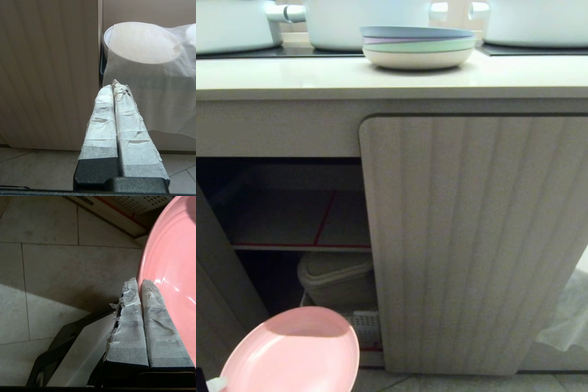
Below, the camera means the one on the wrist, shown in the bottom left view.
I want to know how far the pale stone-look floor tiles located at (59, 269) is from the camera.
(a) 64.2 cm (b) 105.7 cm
a
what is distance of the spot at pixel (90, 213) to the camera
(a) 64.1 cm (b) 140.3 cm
a
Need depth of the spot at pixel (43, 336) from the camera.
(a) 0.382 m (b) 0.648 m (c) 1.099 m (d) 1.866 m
b
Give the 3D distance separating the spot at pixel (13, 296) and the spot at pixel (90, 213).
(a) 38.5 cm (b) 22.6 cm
a
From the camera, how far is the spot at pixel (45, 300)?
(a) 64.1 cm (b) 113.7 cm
a
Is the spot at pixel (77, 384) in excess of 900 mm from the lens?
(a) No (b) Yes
a
